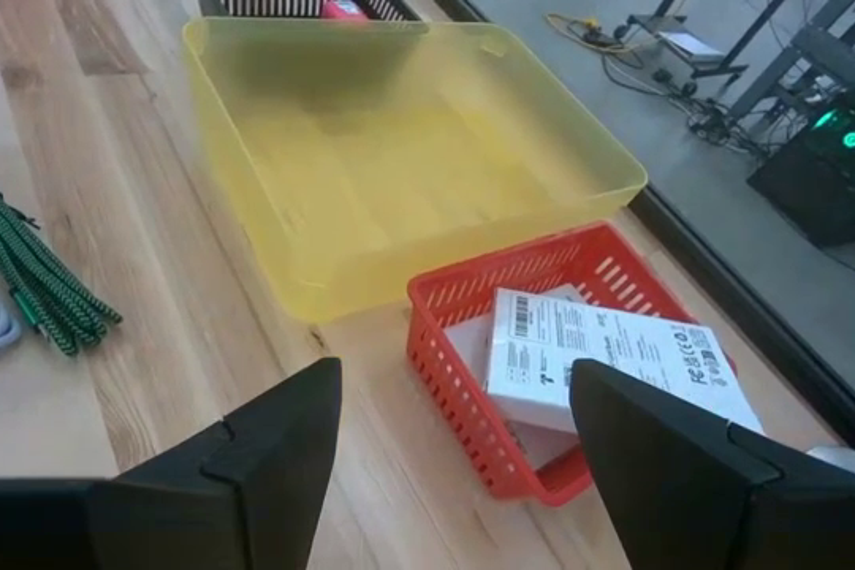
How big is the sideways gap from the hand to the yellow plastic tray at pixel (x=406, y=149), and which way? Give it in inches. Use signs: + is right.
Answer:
-0.5
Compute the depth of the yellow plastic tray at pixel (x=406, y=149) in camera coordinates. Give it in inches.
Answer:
15.3
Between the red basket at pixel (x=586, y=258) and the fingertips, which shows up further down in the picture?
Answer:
the fingertips
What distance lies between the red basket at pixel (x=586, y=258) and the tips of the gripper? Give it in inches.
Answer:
9.3
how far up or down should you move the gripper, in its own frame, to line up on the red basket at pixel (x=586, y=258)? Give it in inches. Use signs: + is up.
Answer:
-1.6
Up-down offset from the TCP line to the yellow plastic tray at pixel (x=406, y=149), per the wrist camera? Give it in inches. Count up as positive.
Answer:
0.7
